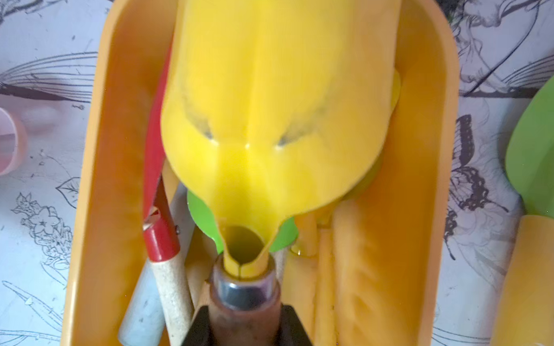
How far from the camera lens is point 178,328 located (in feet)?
0.476

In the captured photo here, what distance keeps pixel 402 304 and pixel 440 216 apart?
0.044 metres

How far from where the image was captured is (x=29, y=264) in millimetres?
178

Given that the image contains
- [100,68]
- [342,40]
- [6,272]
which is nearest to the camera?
[342,40]

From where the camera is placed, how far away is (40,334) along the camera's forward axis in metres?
0.179

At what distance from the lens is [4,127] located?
144 mm

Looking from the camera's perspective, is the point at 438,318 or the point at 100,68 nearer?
the point at 100,68

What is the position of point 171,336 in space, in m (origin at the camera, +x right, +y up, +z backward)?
(-0.059, -0.085, -0.147)

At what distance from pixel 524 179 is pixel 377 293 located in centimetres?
12.4

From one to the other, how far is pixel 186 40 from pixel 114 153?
98mm

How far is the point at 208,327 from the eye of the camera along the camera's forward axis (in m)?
0.079

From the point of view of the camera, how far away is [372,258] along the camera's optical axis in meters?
0.167

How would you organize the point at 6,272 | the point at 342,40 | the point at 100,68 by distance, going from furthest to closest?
the point at 6,272 → the point at 100,68 → the point at 342,40

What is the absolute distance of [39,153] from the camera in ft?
0.587

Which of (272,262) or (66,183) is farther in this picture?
(66,183)

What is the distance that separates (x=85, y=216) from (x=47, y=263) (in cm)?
10.8

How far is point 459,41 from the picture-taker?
0.197m

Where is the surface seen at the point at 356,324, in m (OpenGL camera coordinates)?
(0.045, -0.083, -0.168)

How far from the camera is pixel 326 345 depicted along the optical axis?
159 millimetres

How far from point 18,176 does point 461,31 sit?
327mm

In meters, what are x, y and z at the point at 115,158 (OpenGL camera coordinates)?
(-0.085, 0.007, -0.133)

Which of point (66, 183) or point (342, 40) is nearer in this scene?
point (342, 40)

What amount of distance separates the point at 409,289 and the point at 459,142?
0.111 metres
